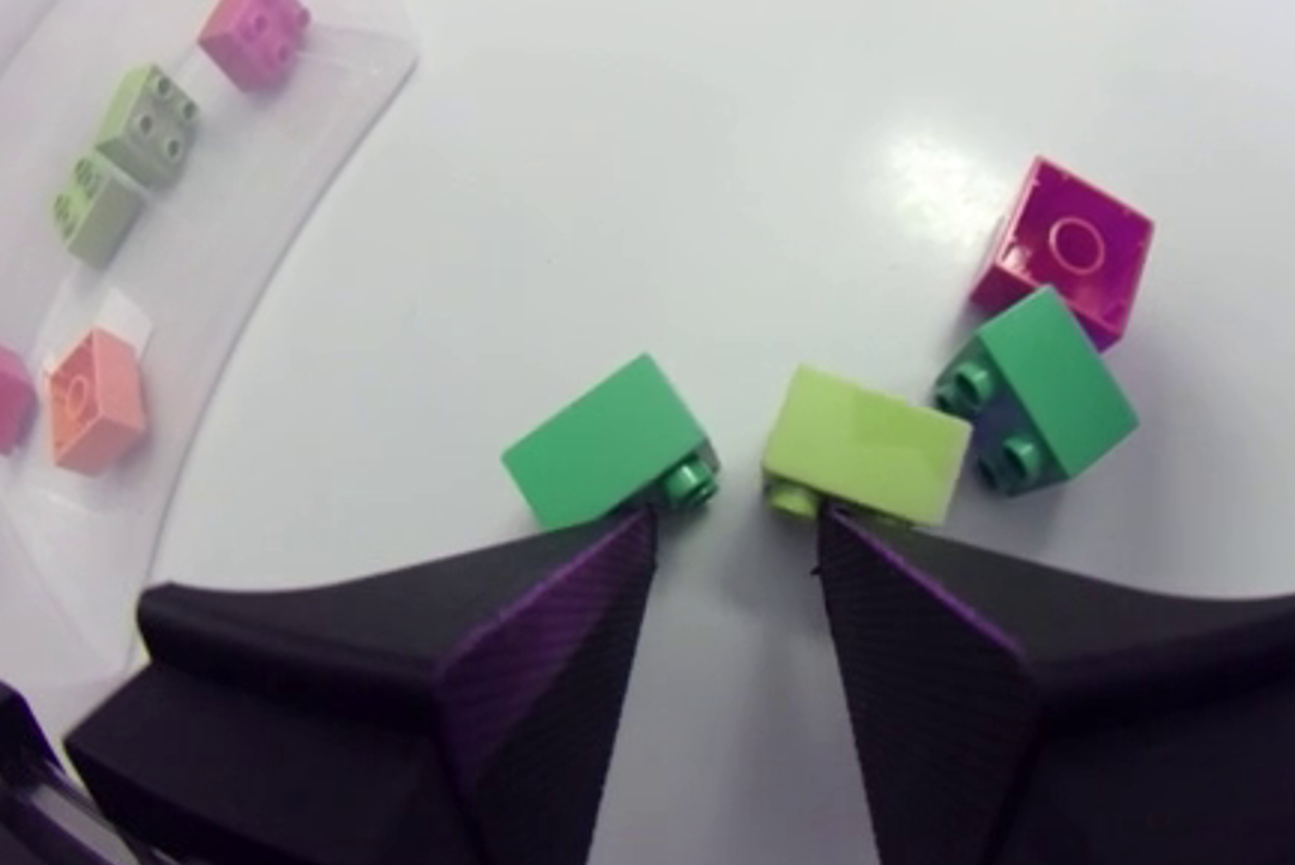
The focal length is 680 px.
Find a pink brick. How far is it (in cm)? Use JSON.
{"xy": [1072, 243], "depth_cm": 13.2}
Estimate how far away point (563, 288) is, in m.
0.153
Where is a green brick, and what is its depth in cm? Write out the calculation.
Location: (620, 453)
Opposite edges: (542, 519), (689, 416)
Apparent size = sqrt((689 - 542)**2 + (519 - 416)**2) = 179 px
True size ~ 3.0 cm
Distance from the camera = focal length * true size / apparent size = 680 * 3.0 / 179 = 11.4 cm
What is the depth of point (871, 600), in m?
0.078
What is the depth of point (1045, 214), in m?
0.137
